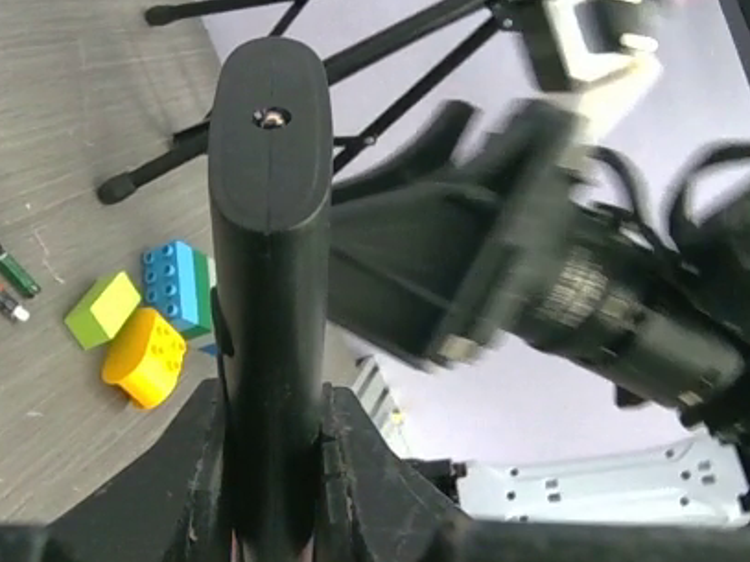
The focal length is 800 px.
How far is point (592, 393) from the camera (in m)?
0.858
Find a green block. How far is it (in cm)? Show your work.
Pixel: (102, 312)
Edge pixels: (76, 339), (132, 283)
Span in pixels = √((132 − 76)² + (339 − 283)²) = 79 px
Physical span ≈ 5.4 cm
Depth = focal length × physical span ÷ span in pixels = 800 × 5.4 ÷ 79 = 54.7 cm
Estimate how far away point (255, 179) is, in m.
0.088
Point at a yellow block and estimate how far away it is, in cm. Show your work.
Pixel: (144, 354)
Edge pixels: (125, 389), (170, 326)
Span in pixels = √((170 − 125)² + (389 − 326)²) = 77 px
Physical span ≈ 5.1 cm
Depth = focal length × physical span ÷ span in pixels = 800 × 5.1 ÷ 77 = 53.0 cm
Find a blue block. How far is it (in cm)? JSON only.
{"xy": [172, 258], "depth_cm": 58.9}
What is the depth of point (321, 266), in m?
0.092
